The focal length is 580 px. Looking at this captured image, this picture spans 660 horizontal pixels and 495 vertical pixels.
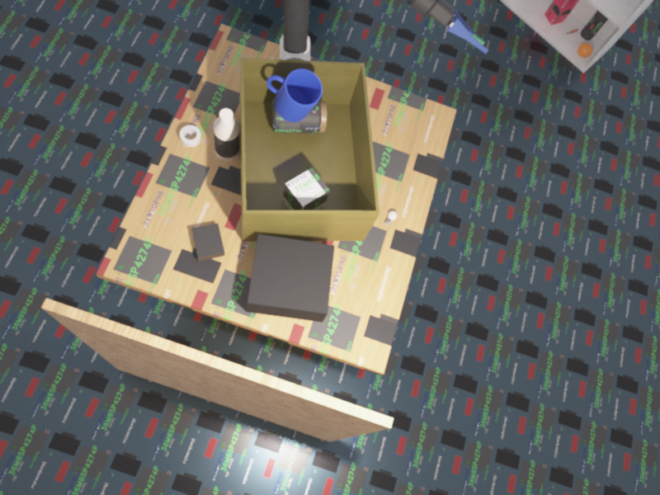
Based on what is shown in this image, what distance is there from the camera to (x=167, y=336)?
6.257 feet

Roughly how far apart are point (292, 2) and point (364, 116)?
0.997 ft

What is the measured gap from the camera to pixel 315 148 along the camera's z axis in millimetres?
1510

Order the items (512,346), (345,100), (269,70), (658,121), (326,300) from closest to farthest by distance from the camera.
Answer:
1. (326,300)
2. (269,70)
3. (345,100)
4. (512,346)
5. (658,121)

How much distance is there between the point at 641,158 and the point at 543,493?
4.738ft

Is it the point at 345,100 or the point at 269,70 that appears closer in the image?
the point at 269,70

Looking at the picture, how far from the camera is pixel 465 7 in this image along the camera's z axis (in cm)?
260.2

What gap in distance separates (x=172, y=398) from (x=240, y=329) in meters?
0.303

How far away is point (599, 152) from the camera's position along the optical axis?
243.8cm

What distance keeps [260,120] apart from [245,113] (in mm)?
43

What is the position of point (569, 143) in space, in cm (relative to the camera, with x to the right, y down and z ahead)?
(100.3, -43.7, 243.1)

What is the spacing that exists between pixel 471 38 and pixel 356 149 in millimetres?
383

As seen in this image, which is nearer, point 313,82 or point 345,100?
point 313,82

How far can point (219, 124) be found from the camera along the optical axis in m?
1.341

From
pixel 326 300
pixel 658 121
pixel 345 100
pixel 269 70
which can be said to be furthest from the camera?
pixel 658 121

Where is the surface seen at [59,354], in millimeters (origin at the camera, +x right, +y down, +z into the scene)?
(-854, 338, 1837)

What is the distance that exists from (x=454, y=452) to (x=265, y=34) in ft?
5.765

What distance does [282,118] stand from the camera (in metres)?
1.423

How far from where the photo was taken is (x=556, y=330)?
2128 millimetres

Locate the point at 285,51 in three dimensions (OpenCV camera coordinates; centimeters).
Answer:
(-11.1, -48.2, 142.9)

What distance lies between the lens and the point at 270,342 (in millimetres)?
1952

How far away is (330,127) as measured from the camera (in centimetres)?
153.9
